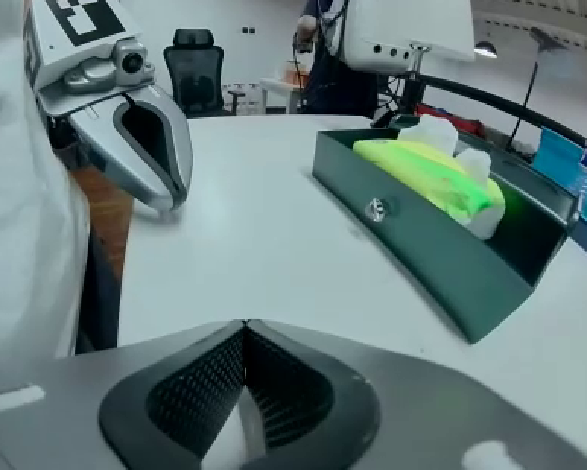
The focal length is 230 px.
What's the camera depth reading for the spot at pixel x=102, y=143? 4.4 inches
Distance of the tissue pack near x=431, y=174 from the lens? 6.9 inches
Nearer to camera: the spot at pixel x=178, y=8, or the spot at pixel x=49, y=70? the spot at pixel x=49, y=70
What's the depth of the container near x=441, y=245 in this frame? 6.0 inches
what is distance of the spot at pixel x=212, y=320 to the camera 5.0 inches
